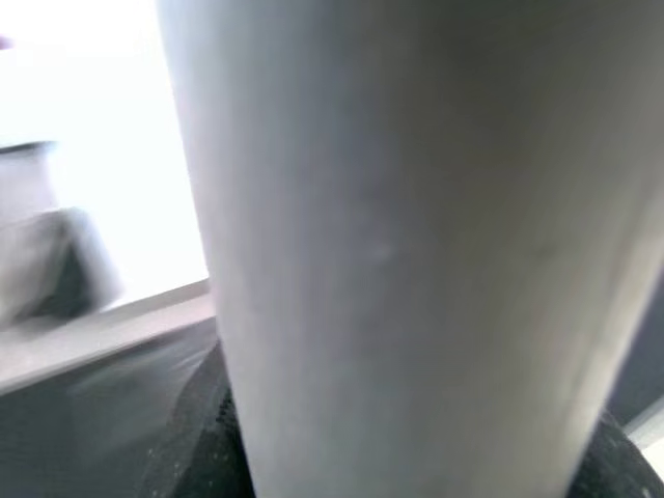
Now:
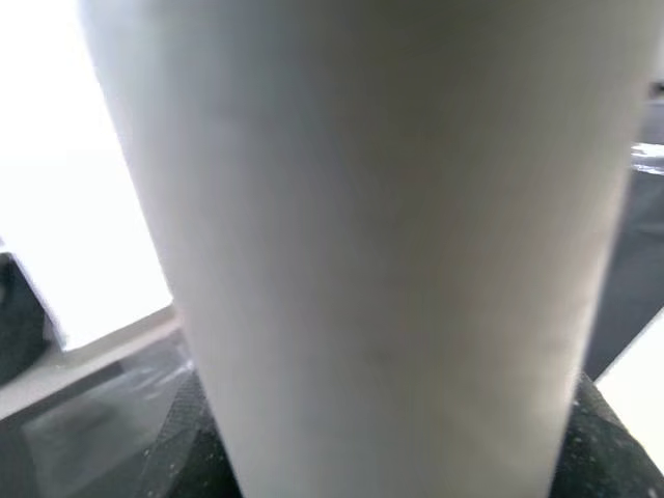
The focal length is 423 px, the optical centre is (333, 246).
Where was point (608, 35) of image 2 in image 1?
out of view
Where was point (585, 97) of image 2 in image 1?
out of view
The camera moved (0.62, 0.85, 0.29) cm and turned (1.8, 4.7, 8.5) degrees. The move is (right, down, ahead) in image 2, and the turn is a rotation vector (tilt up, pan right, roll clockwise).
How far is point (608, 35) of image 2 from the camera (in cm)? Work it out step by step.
Same point in image 1: out of view, so can't triangulate
Estimated depth ≈ 4.1 cm
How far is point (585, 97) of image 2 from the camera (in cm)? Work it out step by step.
Same point in image 1: out of view, so can't triangulate
Estimated depth ≈ 4.3 cm
